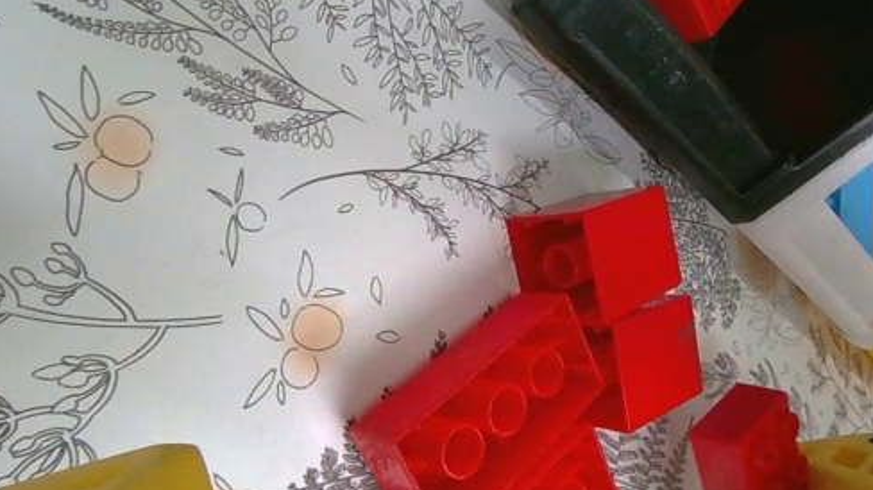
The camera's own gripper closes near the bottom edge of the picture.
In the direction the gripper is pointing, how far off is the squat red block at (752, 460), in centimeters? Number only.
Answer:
9.1
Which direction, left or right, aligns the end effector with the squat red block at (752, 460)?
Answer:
right
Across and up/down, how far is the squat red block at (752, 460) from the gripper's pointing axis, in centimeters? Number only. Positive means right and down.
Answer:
[6.3, 9.0]
